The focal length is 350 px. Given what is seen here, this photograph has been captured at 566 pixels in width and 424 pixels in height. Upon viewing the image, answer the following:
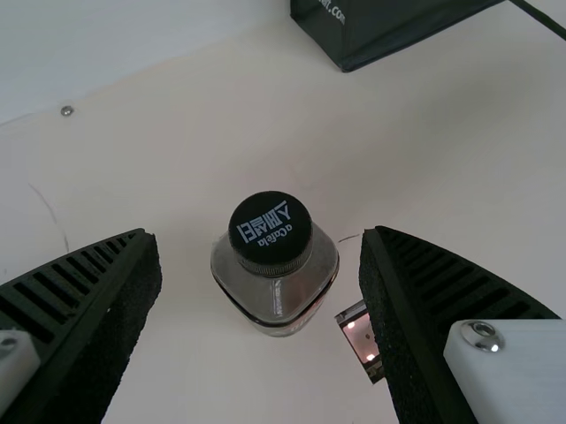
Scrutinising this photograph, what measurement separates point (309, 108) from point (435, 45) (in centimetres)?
19.8

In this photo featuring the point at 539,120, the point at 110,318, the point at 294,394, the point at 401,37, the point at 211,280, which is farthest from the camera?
the point at 401,37

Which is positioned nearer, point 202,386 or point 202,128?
point 202,386

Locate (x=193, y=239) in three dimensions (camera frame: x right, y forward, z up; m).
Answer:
(-0.087, 0.335, -0.032)

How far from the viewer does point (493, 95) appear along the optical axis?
0.41 meters

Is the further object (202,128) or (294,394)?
(202,128)

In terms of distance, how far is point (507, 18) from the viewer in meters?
0.47

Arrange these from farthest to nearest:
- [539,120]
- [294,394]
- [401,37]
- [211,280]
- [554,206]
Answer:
[401,37] → [539,120] → [554,206] → [211,280] → [294,394]

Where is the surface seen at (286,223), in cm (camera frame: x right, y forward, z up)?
(0.1, 15.9, -0.8)

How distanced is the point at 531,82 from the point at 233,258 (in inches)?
17.46

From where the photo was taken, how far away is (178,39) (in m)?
0.43

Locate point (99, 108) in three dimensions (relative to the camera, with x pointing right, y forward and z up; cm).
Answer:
(-21.8, 40.8, 11.8)

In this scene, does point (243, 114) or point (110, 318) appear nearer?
point (110, 318)

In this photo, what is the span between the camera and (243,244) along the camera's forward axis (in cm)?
15.5

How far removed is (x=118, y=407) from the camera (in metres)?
0.27

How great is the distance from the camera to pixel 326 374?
28.2cm

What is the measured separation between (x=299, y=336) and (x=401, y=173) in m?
0.20

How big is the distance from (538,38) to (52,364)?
23.42 inches

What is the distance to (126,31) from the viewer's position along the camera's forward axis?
0.39 metres

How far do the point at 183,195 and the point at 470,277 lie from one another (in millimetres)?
308

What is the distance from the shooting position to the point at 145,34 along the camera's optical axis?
402mm

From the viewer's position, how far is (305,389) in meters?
0.28

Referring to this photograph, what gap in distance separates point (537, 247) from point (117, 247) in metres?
0.37
